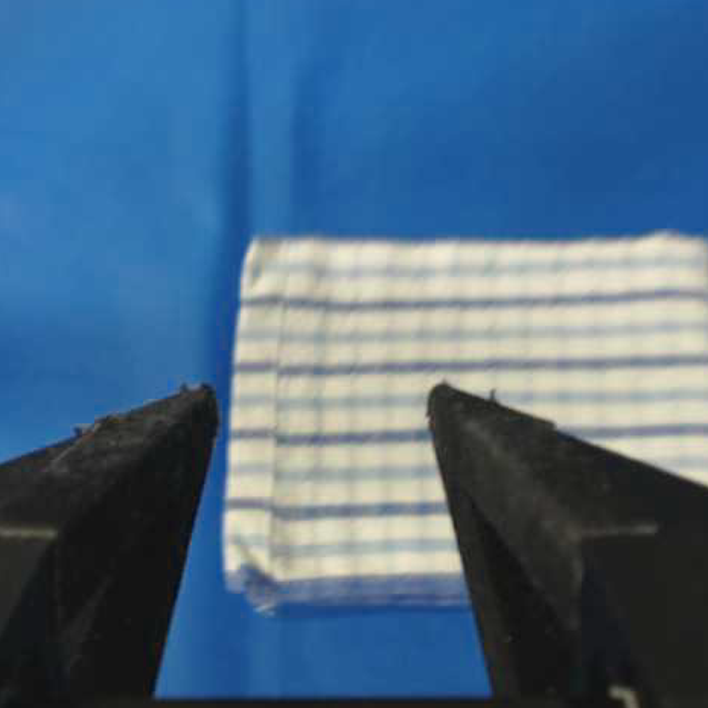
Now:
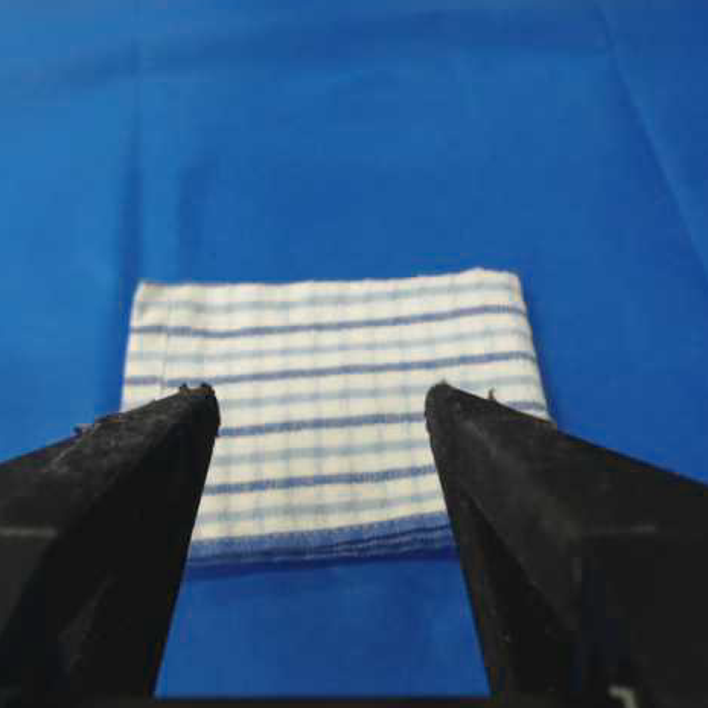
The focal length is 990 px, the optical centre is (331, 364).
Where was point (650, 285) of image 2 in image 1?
out of view
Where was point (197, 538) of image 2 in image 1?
[316, 575]
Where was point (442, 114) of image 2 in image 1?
[622, 9]
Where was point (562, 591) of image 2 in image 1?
on the gripper
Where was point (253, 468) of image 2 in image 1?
[382, 486]
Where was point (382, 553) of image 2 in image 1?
hidden
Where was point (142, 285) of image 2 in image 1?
[254, 243]
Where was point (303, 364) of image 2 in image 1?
[443, 354]
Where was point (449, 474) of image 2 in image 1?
on the gripper
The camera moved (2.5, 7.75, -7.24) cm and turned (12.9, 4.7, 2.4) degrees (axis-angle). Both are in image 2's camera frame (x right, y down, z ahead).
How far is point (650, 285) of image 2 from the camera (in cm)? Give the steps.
Match in image 1: out of view, so can't triangulate
Estimated depth ≈ 45.8 cm
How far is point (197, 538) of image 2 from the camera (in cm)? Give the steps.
Match in image 1: (316, 575)
Lens distortion: small
Corrected for the turn = (316, 575) rotated by (-12.9, -4.7, -2.4) degrees = (244, 828)
Disparity in y = 828 − 538 = 290 px
Pixels from centre = 828 − 364 = 464 px
Depth = (focal length × move down − pixels from centre × move ahead) / disparity = (990 × 7.75 − 464 × (-7.24)) / 290 = (7672.5 − (-3359.36)) / 290 = 11031.86 / 290 = 38.0 cm
